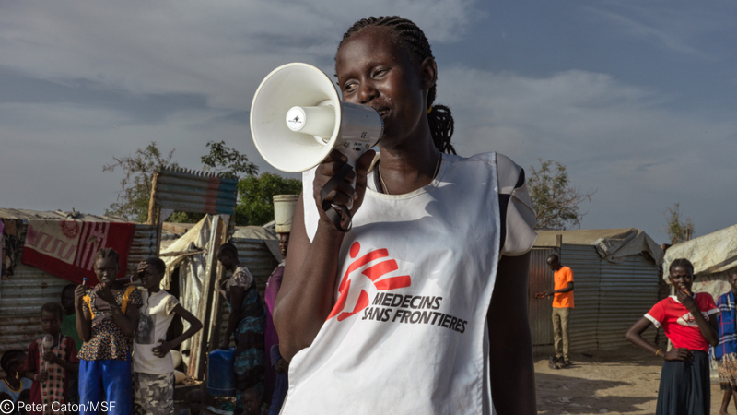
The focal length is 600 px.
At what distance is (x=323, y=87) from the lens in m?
1.16

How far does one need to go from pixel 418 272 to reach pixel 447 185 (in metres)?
0.24

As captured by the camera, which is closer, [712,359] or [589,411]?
[589,411]

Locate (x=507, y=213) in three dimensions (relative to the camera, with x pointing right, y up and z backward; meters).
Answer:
(0.31, -0.01, -1.32)

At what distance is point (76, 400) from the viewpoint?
214 inches

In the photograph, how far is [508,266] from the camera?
1356 mm

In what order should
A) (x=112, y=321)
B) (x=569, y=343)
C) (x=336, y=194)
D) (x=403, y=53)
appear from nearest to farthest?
(x=336, y=194), (x=403, y=53), (x=112, y=321), (x=569, y=343)

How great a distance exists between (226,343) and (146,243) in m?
2.00

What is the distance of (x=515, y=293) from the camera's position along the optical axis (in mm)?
1369

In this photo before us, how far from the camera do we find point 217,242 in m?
8.15

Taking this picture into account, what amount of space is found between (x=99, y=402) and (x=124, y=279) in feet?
3.46

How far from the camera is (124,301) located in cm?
520

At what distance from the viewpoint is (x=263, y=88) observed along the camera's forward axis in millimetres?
1197

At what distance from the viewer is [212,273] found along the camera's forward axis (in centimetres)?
817

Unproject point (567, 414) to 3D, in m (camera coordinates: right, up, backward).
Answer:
(2.51, -2.60, -7.49)

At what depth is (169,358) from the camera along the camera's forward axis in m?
5.42

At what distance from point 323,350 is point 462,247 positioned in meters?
0.35

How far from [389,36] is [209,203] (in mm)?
6899

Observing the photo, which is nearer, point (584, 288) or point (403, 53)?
point (403, 53)

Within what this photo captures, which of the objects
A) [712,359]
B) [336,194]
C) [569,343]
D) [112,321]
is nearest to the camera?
[336,194]

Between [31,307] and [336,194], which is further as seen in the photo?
[31,307]

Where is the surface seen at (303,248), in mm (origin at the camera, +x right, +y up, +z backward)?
(-137, -87, -1260)

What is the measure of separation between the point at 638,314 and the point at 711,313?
966cm
